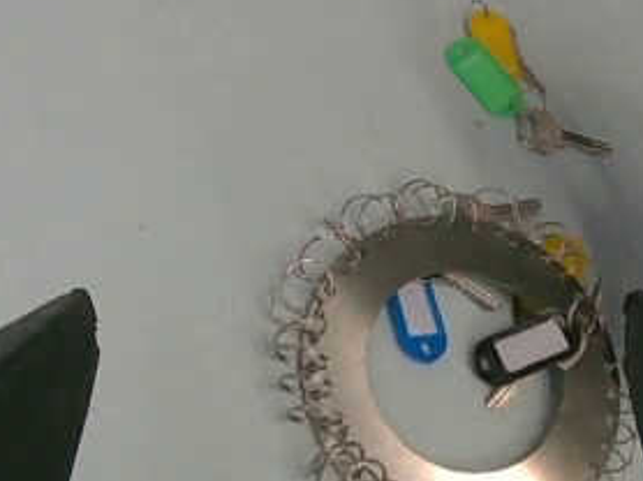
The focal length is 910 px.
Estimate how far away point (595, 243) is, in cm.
42.9
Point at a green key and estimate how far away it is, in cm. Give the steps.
Position in the image: (477, 65)
Edges: (455, 43), (517, 114)
Size in the image = √((517 - 455)² + (114 - 43)²) = 94 px
Physical size ≈ 4.8 cm
Distance from the camera = focal length · physical size / size in the image = 910 · 4.8 / 94 = 46.5 cm
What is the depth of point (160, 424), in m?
0.324
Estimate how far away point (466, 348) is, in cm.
38.0
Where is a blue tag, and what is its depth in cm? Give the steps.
Position in the image: (415, 313)
Edges: (406, 286), (429, 361)
Size in the image = √((429 - 406)² + (361 - 286)²) = 78 px
Physical size ≈ 3.3 cm
Distance from the camera = focal length · physical size / size in the image = 910 · 3.3 / 78 = 38.5 cm
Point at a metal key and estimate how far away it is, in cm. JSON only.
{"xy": [537, 132], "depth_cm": 44.8}
